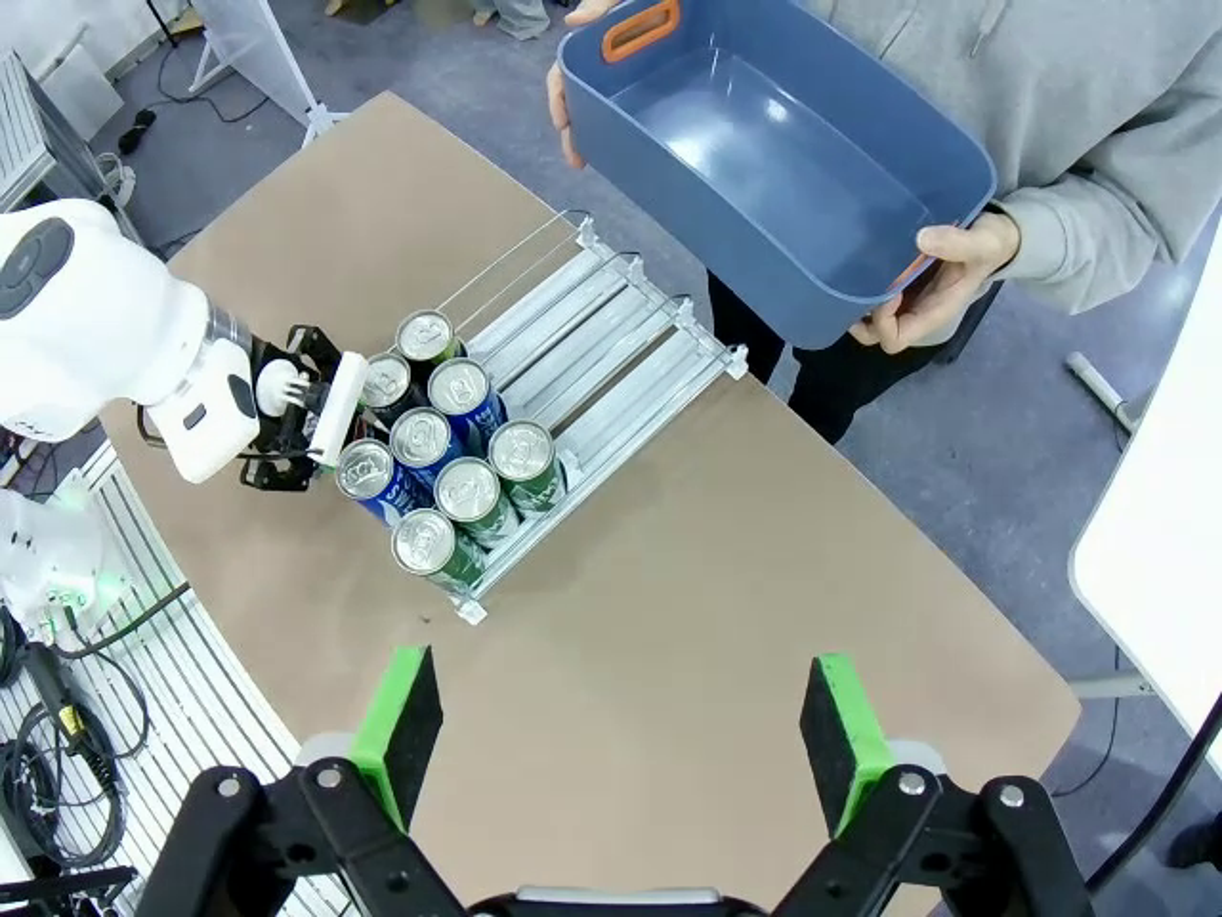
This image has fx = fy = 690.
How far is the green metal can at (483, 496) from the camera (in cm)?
53.5
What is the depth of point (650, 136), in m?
0.407
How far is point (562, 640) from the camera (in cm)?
62.9
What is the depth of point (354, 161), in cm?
81.1
